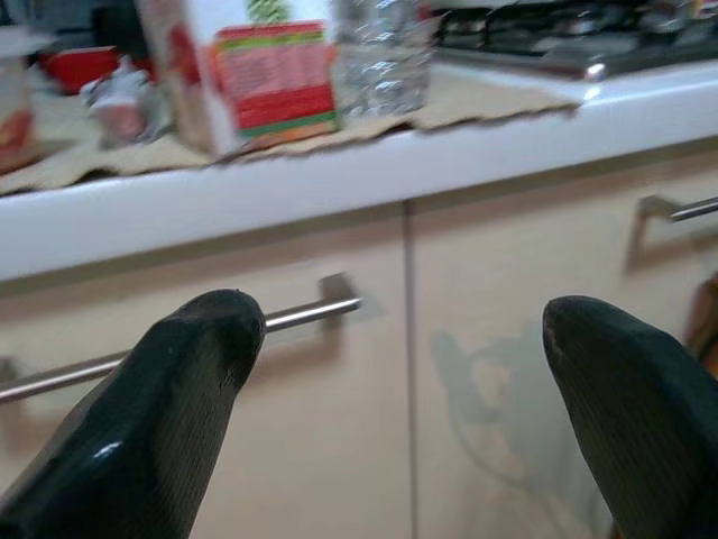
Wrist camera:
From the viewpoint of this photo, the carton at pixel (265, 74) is 20.4 cm away.
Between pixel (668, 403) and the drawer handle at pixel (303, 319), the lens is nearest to pixel (668, 403).
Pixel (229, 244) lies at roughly 24.6 cm from the camera.
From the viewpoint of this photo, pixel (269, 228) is 24.9 cm away.
